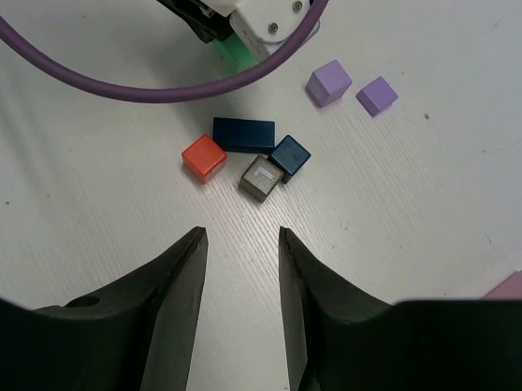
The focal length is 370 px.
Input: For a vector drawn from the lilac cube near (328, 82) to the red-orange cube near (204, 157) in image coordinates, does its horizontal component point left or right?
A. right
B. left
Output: B.
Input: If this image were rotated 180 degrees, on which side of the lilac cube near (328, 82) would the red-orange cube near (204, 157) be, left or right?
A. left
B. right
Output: B.
